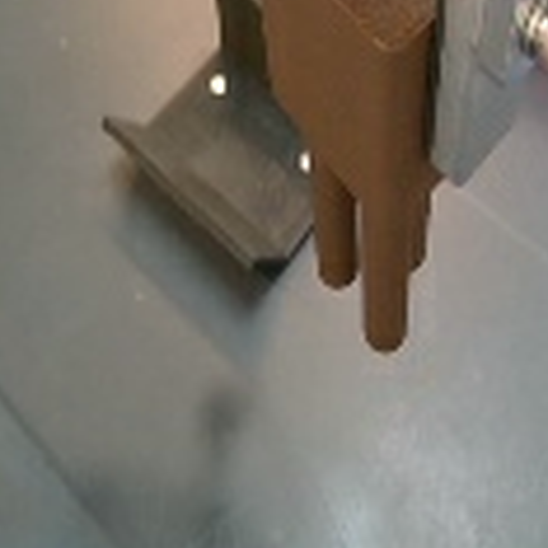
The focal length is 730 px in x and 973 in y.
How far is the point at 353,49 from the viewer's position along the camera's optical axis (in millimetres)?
118

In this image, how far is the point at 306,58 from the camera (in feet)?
0.44

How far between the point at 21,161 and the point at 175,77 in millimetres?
107

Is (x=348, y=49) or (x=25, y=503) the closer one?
(x=348, y=49)

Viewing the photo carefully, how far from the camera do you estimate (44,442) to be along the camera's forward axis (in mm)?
403

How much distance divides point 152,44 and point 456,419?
28.4cm

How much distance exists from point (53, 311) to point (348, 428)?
6.93 inches

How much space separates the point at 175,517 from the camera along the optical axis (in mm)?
382

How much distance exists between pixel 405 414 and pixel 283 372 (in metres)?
0.07

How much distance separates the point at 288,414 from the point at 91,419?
0.10 meters

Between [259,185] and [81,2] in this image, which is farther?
[81,2]

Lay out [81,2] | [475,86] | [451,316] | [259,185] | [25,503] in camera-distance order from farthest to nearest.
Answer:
[81,2] → [259,185] → [451,316] → [25,503] → [475,86]

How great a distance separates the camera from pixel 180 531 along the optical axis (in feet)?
1.25

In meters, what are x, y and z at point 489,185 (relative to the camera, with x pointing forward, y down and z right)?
(0.452, -0.042, 0.137)

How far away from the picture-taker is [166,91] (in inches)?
19.55

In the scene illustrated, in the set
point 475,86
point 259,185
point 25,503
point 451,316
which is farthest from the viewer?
point 259,185

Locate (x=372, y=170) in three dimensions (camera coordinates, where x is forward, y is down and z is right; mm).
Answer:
(135, -15, 19)

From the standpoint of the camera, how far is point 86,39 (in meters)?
0.52

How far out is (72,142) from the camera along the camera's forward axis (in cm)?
48.3

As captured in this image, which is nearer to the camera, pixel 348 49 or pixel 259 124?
pixel 348 49

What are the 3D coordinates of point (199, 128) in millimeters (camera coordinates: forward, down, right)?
(473, -71, -47)

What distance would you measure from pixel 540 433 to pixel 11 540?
26.3 cm

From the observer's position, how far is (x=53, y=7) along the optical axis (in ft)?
1.75
